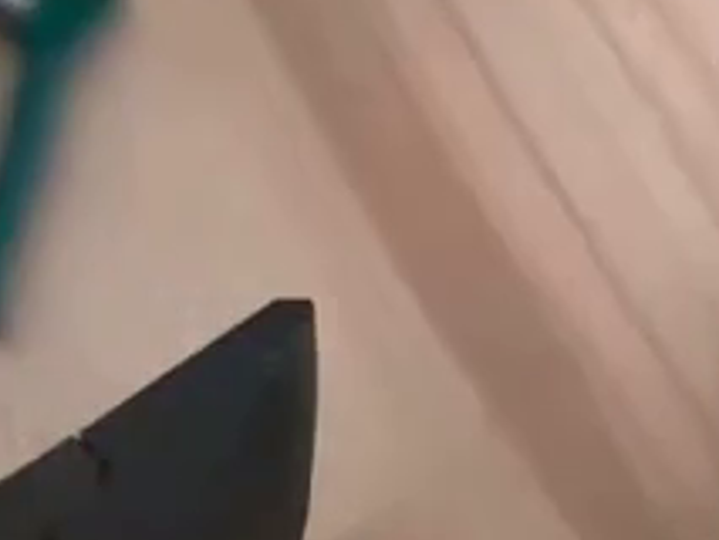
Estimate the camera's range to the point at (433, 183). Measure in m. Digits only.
0.289
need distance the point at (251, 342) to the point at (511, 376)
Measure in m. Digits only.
0.191
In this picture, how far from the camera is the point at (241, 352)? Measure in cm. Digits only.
9.1
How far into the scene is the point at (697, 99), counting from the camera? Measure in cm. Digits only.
31.1
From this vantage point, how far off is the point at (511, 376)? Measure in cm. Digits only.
27.7
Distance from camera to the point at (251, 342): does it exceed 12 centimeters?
no
